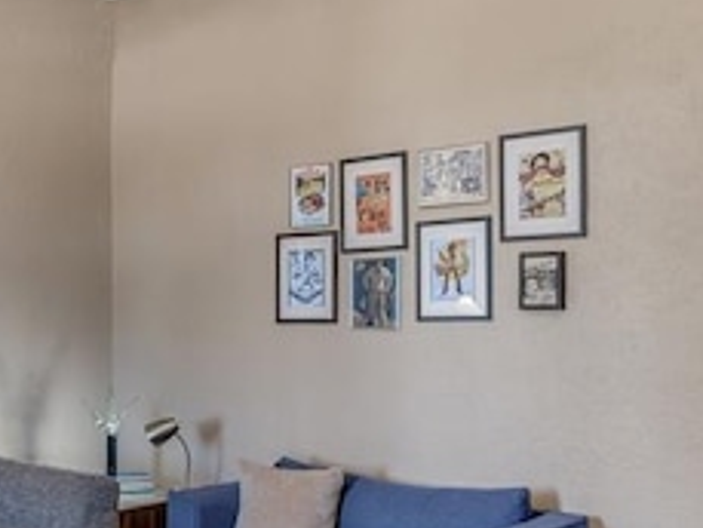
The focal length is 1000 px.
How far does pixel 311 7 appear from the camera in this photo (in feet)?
14.2

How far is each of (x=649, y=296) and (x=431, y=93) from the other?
1.13 metres

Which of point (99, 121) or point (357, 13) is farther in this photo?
point (99, 121)

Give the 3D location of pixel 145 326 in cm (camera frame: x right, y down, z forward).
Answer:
(-101, 31, 480)

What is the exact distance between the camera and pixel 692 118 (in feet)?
11.3

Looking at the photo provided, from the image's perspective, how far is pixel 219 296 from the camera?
4564 mm

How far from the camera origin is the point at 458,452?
12.5ft

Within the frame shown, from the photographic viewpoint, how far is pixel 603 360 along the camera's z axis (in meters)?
3.55

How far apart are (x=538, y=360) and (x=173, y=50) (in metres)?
2.33

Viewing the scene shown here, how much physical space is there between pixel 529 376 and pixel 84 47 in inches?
107

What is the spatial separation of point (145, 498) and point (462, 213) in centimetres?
173

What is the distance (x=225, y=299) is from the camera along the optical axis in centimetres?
454

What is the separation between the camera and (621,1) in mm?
3575

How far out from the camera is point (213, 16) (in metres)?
4.67

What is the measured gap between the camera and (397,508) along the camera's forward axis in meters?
3.65

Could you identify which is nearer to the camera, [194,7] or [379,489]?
[379,489]

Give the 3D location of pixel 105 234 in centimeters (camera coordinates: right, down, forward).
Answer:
(-124, -15, 493)

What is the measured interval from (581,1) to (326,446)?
1.94 meters

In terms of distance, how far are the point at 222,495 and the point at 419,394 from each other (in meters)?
0.85

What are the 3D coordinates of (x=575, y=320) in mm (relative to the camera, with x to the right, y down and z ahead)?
(749, 201, 3609)

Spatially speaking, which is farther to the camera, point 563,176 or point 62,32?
point 62,32
